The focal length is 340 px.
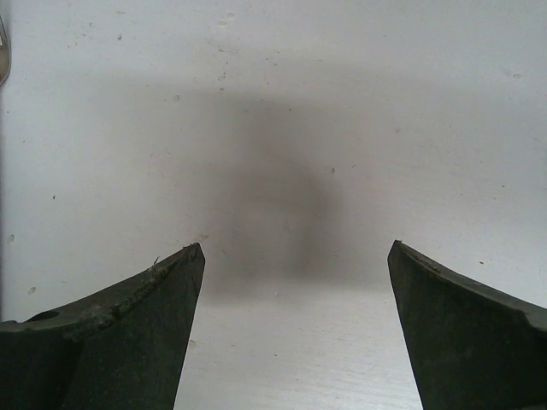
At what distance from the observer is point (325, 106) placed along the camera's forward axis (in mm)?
196

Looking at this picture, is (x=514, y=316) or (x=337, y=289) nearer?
(x=514, y=316)

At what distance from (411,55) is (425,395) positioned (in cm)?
18.1

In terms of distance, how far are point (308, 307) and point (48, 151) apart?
174 mm

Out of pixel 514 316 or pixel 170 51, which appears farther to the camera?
pixel 170 51

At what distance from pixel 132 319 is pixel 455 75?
8.36 inches

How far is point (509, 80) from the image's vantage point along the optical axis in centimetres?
19.8

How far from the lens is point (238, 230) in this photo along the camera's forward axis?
0.618ft

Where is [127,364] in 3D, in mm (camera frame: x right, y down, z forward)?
(-35, 37, 79)

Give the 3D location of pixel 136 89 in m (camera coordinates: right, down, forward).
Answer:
(-0.082, -0.069, 0.196)

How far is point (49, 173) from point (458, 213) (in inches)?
9.28

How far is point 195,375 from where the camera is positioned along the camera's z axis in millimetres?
180

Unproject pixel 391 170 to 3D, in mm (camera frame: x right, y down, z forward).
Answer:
(67, -21, 192)

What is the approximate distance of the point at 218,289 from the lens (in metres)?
0.18

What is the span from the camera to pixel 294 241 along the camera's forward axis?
0.19 meters

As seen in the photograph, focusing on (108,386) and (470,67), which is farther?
(470,67)

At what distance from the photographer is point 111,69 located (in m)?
0.20

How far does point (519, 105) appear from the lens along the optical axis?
0.645 ft

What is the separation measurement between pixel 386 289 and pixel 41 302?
192 mm

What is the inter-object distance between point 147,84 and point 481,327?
19.9 centimetres

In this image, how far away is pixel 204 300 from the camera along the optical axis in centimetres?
18.4
